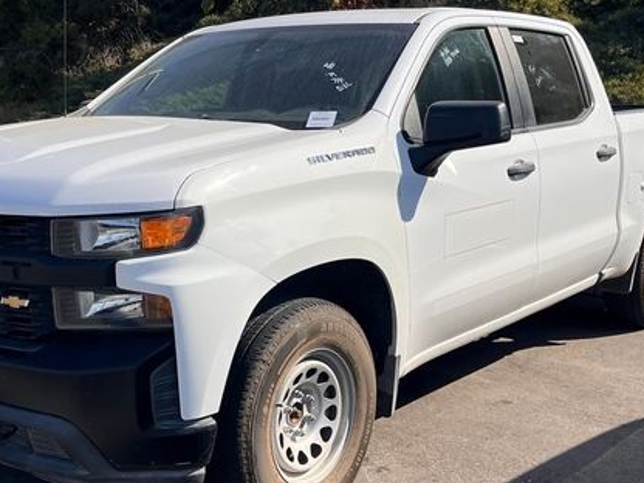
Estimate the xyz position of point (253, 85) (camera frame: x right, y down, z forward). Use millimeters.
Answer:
(-311, -700, 4528)

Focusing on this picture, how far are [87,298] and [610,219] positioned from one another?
11.4 feet

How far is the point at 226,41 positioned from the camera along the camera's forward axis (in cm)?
496

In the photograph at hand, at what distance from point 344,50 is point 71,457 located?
2.24m

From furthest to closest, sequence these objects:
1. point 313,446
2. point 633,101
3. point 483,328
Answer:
point 633,101
point 483,328
point 313,446

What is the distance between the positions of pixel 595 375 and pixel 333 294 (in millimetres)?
2236

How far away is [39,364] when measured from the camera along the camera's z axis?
3136 mm

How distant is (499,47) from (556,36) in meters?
0.83

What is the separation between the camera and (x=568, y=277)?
213 inches

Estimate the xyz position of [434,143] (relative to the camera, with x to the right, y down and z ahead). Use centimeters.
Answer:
(45, -39, 408)

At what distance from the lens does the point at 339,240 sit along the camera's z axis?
12.2ft

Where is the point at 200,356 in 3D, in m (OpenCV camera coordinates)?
(-0.39, 0.37, 3.18)

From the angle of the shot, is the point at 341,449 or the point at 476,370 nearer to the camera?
the point at 341,449

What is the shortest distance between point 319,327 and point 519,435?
61.8 inches

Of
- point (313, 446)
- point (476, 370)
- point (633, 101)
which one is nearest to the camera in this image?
point (313, 446)

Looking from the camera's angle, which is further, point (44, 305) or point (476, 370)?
point (476, 370)

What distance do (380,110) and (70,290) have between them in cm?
156

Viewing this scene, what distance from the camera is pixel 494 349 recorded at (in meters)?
6.11

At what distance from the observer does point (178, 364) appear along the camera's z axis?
314 centimetres

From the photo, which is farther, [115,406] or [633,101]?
[633,101]

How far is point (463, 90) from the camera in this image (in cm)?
469

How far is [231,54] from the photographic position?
15.7ft

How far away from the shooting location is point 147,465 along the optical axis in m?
3.21
